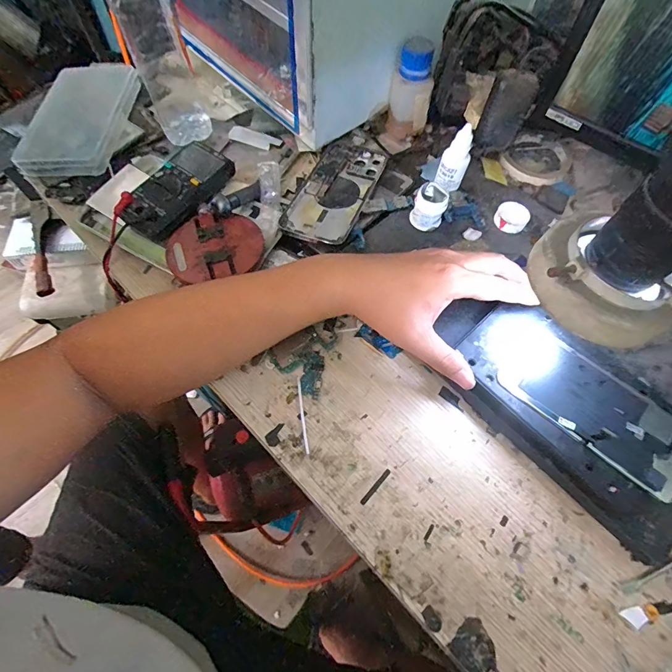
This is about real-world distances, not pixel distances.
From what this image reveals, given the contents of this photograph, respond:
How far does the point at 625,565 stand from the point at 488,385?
0.17m

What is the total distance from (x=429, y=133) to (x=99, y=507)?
0.66 m

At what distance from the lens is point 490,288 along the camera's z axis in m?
0.33

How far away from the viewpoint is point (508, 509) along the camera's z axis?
0.32m

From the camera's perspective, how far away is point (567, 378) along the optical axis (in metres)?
0.33

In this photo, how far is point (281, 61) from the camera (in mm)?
472

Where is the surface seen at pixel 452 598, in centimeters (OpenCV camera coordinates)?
(8.9, 19.9, 29.2)

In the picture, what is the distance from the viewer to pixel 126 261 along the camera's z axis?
1.370 ft

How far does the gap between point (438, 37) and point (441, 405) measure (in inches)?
17.95

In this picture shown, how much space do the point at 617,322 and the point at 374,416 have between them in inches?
7.87

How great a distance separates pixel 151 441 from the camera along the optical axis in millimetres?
551

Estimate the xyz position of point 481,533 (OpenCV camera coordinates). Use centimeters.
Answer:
(11.8, 16.0, 31.2)

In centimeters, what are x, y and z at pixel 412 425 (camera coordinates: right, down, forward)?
(7.0, 8.2, 35.2)

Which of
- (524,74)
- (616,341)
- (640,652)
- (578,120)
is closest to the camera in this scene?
(616,341)

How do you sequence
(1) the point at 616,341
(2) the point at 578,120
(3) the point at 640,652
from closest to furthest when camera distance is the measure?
(1) the point at 616,341
(3) the point at 640,652
(2) the point at 578,120

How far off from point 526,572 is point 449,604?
0.07m

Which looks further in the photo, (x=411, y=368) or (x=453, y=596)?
(x=411, y=368)

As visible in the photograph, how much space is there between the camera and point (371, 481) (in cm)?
32.7

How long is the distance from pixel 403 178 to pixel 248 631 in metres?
0.62

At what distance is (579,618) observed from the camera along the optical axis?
289mm

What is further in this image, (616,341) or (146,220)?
(146,220)

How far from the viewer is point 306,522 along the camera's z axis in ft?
3.17

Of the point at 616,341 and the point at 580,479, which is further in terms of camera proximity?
the point at 580,479
